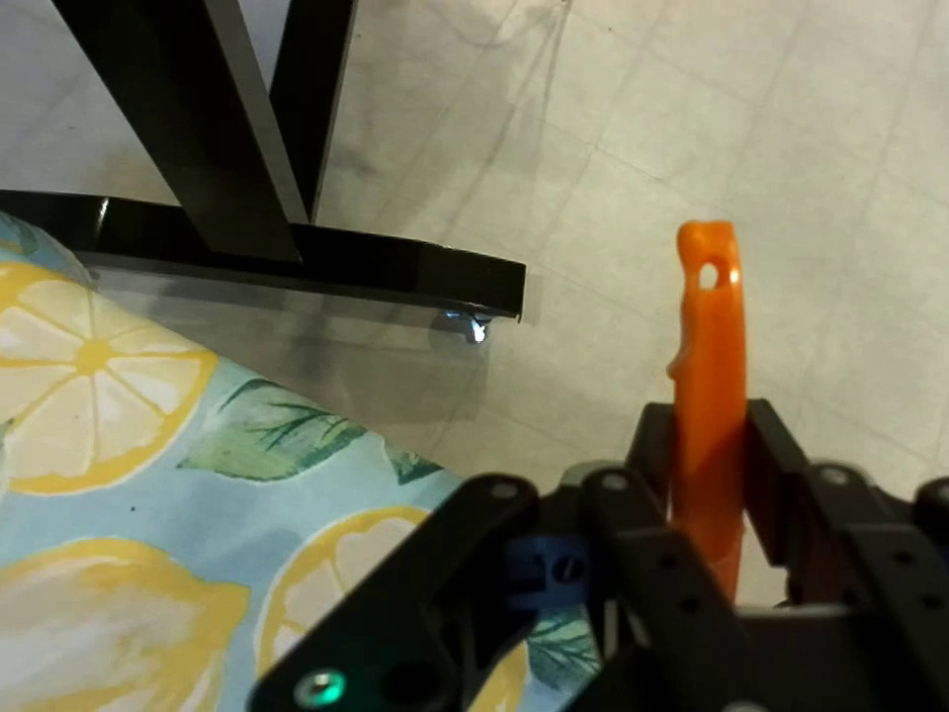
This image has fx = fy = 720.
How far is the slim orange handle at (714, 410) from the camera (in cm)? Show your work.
Real size ≈ 1.6 cm
Edge pixels: (674, 410), (745, 410)
Size in pixels = 745 − 674 = 71 px
Depth = focal length × real size / size in pixels = 720 × 1.6 / 71 = 16.2 cm
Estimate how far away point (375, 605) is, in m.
0.097
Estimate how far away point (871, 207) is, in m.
1.243
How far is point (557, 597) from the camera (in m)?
0.121
